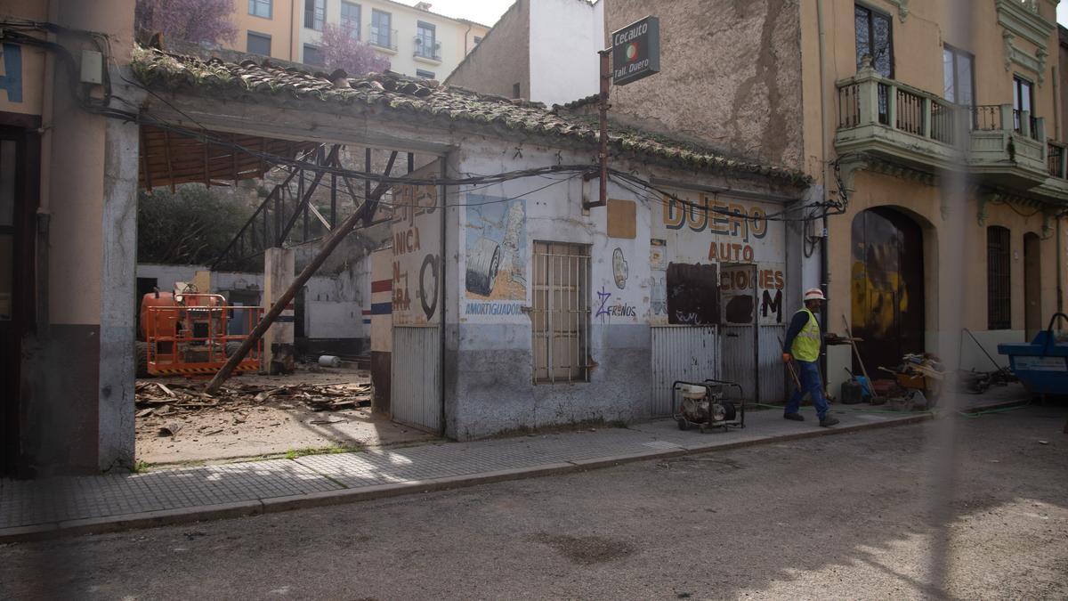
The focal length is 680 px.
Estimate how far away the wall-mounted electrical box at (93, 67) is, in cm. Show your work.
Edge pixels: (91, 50), (91, 84)
True span ≈ 31.0 cm
Span in pixels = 84 - 50 = 34 px
Distance from the camera = focal length · true span / span in pixels = 680 · 31.0 / 34 = 620.0 cm
